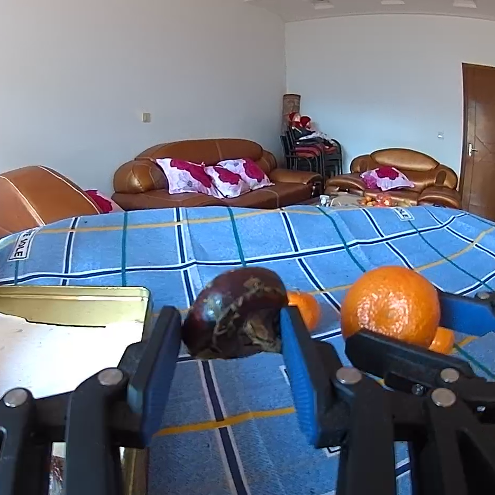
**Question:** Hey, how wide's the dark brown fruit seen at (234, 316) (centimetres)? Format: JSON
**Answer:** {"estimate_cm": 3}

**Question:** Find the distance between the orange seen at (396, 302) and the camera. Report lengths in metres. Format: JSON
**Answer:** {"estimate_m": 0.12}

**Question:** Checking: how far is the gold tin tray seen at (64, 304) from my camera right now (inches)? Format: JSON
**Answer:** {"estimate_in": 11}

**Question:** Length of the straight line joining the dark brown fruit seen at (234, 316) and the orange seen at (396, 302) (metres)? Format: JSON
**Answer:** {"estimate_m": 0.07}

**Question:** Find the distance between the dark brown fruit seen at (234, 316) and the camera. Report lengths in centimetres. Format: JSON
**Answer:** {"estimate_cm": 11}

